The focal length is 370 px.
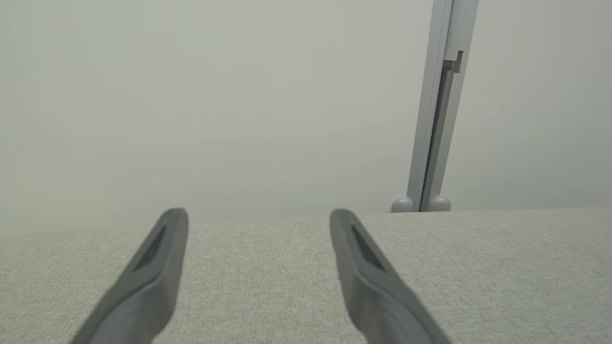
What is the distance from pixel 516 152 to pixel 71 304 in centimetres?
74.7

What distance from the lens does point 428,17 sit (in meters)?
0.622

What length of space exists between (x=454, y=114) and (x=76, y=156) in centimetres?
69.7

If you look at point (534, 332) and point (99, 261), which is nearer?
point (534, 332)

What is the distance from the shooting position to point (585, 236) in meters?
0.376

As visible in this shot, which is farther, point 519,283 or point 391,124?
point 391,124

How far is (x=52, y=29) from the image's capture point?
57.5 cm

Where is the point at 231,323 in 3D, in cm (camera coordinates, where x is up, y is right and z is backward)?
(-10.9, -5.3, -25.7)

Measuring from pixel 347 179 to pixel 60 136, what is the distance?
541 millimetres

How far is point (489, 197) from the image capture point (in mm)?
764

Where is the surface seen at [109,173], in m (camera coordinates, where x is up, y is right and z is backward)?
(-0.003, -0.375, -0.679)

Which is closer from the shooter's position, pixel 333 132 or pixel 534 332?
pixel 534 332

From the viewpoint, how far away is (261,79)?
63.6 centimetres

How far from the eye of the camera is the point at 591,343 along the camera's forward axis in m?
0.243

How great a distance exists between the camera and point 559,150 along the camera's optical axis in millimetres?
732

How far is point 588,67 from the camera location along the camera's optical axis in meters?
0.674

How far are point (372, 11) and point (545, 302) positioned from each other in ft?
1.594
